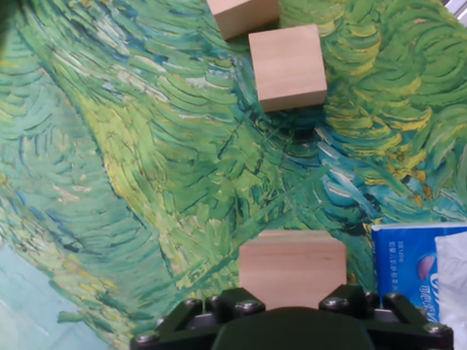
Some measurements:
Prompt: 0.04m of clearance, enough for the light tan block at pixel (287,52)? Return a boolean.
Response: False

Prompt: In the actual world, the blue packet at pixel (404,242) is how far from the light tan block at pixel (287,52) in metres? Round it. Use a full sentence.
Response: The distance of the blue packet at pixel (404,242) from the light tan block at pixel (287,52) is about 0.19m.

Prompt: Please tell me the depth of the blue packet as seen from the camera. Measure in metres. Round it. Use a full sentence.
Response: The z-distance from the camera to the blue packet is 0.38m.

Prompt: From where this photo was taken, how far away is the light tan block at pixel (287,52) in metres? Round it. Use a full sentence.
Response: The camera sees the light tan block at pixel (287,52) at a depth of 0.38m.

